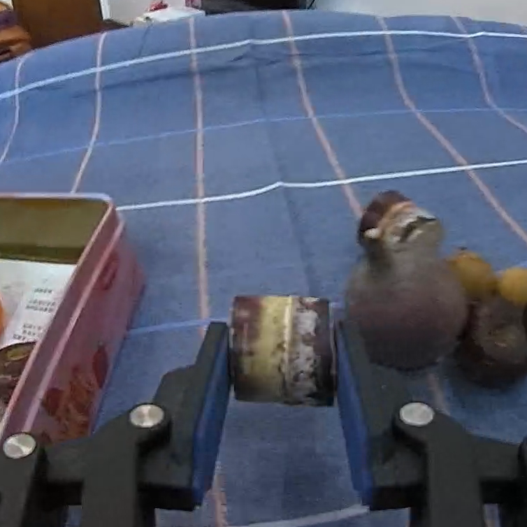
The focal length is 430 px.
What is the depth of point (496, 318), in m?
0.151
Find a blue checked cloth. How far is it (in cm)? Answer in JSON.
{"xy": [293, 112], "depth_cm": 33.5}
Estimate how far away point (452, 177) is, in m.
0.264
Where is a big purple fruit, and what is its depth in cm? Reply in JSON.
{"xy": [405, 307], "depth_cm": 14.2}
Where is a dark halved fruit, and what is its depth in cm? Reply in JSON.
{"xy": [284, 358], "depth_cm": 10.9}
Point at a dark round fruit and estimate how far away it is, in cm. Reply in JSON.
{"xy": [495, 343], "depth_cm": 14.4}
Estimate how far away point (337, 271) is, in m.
0.205
